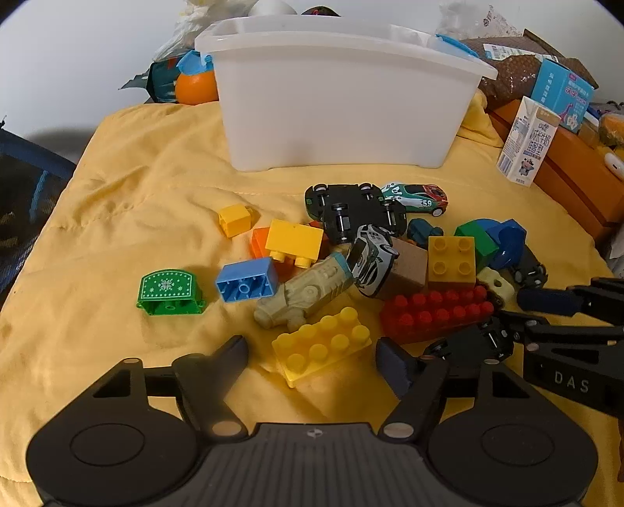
Locate a red brick and estimate the distance from the camera (inches).
(433, 312), 6.0 in
Find a yellow studded brick. Give the pixel, then the depth in inches.
(322, 347), 5.3 in
Which is closer to where the photo was taken from, the spot at (479, 108) or the yellow cloth near (117, 187)?
yellow cloth near (117, 187)
Tell me the distance from the viewpoint to the spot at (107, 358). [inches] Number only.
5.3
The blue brick near (246, 279) is how far from the camera? [inches] Number only.
6.2
Is the gap between the camera and the spot at (169, 48) smaller than 6 in? Reply YES or NO.
NO
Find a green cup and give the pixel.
not found
